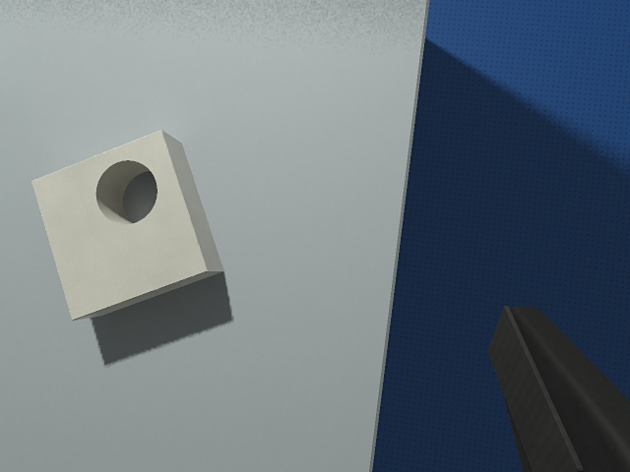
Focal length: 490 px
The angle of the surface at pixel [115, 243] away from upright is 90 deg.
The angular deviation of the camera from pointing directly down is 8 deg.
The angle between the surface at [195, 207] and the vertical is 0 deg.
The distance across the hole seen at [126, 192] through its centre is 3.9cm.
